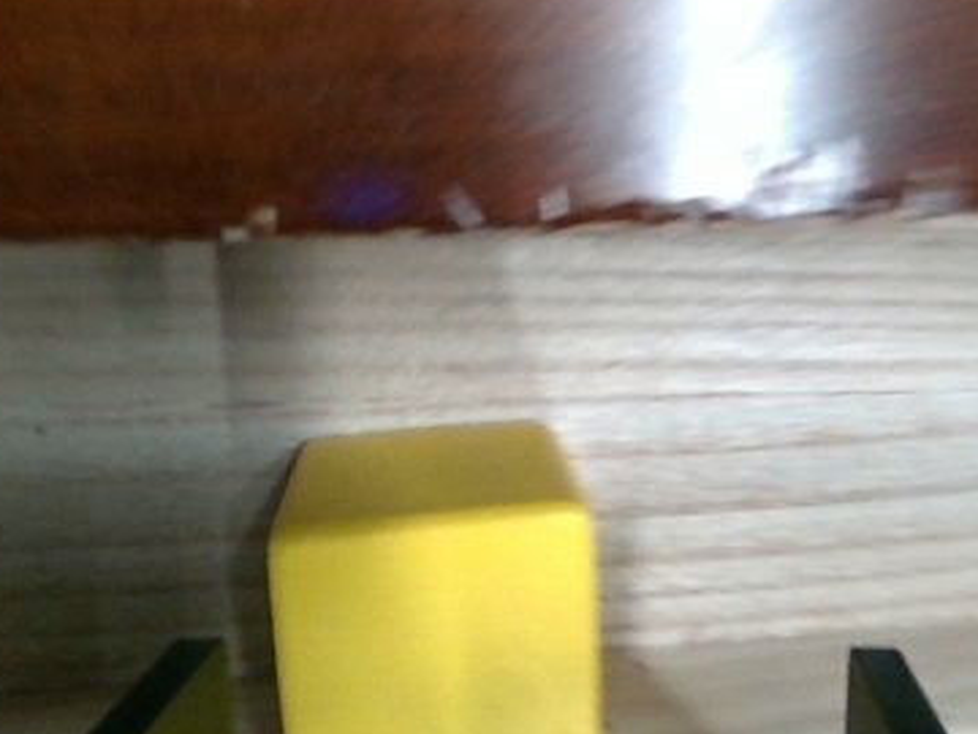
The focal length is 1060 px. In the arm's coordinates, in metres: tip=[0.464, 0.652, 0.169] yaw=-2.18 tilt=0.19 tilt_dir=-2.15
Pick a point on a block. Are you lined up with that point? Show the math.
Block: pixel (438, 613)
Spot straight below the gripper: (543, 655)
Offset right in the picture: about -0.016 m
Offset up in the picture: about 0.009 m
Picture right, in the arm's axes = (cos(yaw), sin(yaw)) = (cos(-2.18), sin(-2.18)) = (-0.572, -0.820)
Picture up, in the arm's axes = (-sin(yaw), cos(yaw)) = (0.820, -0.572)
Move = offset right * picture right + offset up * picture up = -0.016 * (-0.572, -0.820) + 0.009 * (0.820, -0.572) = (0.017, 0.008) m
Goal = tip + move = (0.464, 0.652) + (0.017, 0.008) = (0.481, 0.660) m
Length of the move = sqrt(0.017^2 + 0.008^2) = 0.019 m
Lined up (within 0.02 m)? 0.019 < 0.02, so yes
